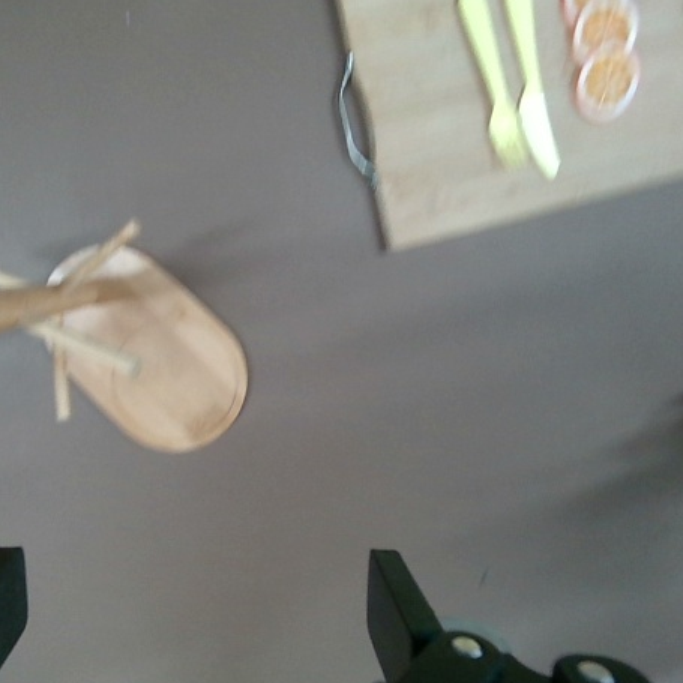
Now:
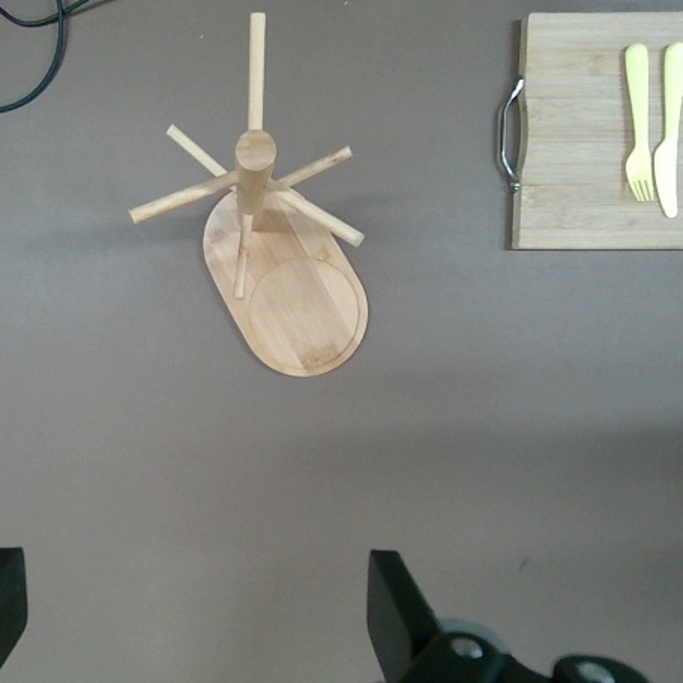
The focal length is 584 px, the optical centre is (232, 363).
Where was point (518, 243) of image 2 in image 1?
[394, 243]
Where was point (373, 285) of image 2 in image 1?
[244, 329]
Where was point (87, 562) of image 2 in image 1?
out of view
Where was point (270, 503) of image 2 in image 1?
[198, 584]
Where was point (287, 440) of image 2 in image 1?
[197, 516]
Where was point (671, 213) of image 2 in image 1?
[552, 170]
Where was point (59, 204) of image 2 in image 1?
out of view
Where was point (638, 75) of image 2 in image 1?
[478, 21]
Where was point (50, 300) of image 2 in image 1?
out of view
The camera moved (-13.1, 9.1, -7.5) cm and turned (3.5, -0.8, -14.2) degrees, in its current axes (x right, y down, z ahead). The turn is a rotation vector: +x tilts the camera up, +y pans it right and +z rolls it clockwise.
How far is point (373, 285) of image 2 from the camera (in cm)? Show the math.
In image 1: (244, 329)
Lens distortion: small
Without the rotation = (244, 329) rotated by (-3.5, 0.8, 14.2) degrees = (256, 369)
Disparity in x = 256 − 373 = -117 px
Pixels from centre = 256 − 232 = 24 px
Depth = (focal length × move right − pixels from centre × move ahead) / disparity = (584 × (-13.1) − 24 × (-7.5)) / (-117) = (-7650.4 − (-180)) / (-117) = -7470.4 / (-117) = 63.8 cm
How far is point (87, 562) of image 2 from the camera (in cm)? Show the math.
In image 1: out of view, so can't triangulate
Estimated depth ≈ 67.1 cm
